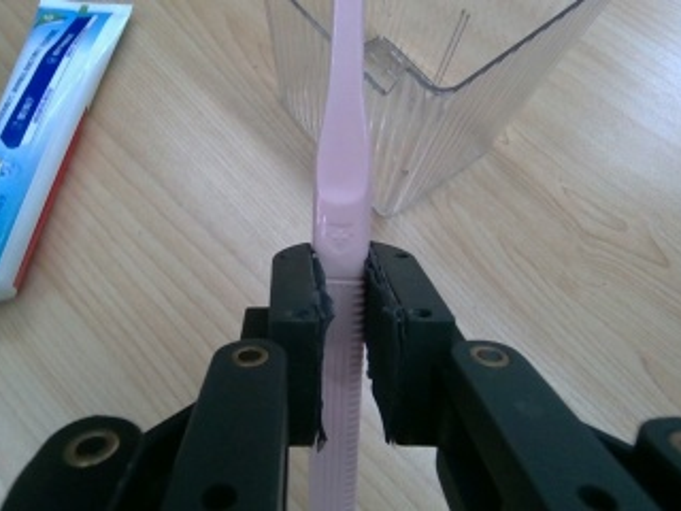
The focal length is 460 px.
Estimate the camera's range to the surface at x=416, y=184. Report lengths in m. about 0.215 m
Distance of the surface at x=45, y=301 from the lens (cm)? about 21.8 cm
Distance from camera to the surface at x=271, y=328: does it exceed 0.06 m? yep
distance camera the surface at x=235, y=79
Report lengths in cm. about 26.8 cm
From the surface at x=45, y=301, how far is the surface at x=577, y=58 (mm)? about 327 mm
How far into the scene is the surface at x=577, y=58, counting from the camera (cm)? about 28.7 cm
